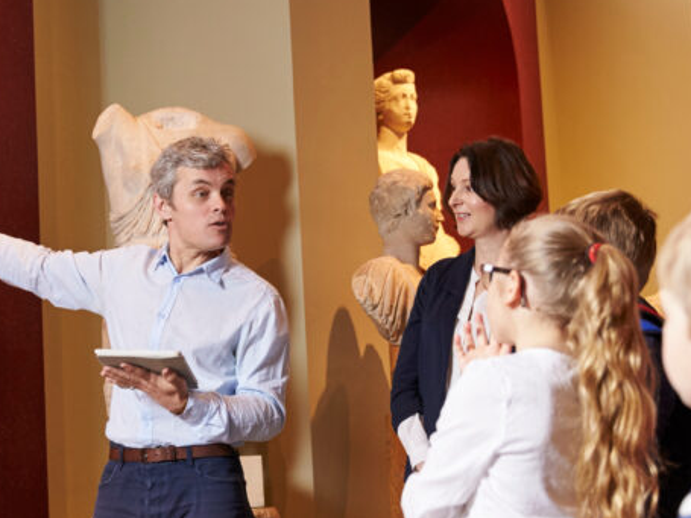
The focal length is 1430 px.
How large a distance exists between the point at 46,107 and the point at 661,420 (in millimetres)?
3068

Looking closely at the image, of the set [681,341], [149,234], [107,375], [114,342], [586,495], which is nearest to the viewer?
[681,341]

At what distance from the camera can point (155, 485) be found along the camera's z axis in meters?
3.35

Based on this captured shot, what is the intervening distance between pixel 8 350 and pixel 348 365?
1201 mm

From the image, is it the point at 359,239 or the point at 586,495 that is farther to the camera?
the point at 359,239

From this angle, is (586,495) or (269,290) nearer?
(586,495)

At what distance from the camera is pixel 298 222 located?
499cm

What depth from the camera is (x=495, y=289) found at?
2280 mm

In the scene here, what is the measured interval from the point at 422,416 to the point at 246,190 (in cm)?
138

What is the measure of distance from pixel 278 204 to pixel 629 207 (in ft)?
7.39

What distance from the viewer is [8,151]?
4.88 m

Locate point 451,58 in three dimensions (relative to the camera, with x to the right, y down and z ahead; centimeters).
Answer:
(61, -116, 842)

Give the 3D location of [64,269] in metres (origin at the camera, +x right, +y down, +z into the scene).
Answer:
(-0.73, 0.03, 3.68)

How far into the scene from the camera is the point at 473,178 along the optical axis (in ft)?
12.5

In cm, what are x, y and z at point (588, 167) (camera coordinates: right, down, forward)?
(145, -54, 869)

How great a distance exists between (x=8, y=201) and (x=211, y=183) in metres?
1.54

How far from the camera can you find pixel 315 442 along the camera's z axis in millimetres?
4889

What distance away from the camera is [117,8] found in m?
5.53

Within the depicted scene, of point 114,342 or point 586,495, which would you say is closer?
point 586,495

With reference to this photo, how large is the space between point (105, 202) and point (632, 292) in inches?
131

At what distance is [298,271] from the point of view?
497 cm

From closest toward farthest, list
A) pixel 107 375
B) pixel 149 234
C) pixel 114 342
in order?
pixel 107 375, pixel 114 342, pixel 149 234

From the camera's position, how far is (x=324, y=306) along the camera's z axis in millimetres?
5047
